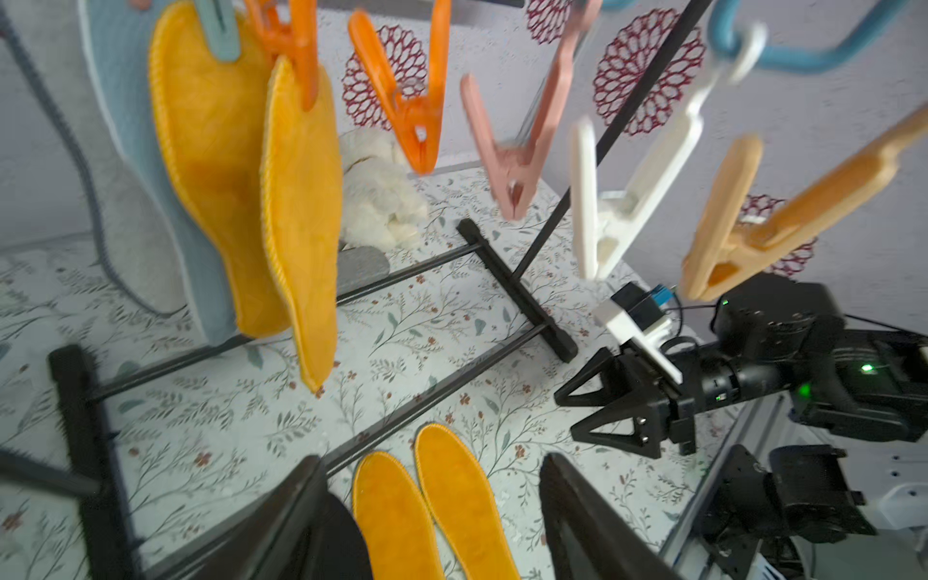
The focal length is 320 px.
How much lateral travel brings the tool tip in line with the white plush toy near (384, 208) in m? No need to be exact. Number only. Positive means right.
Answer: -0.09
How far must you still advance to be level with the white plush toy near (384, 208) in m? No need to be exact. Number only.
Answer: 0.44
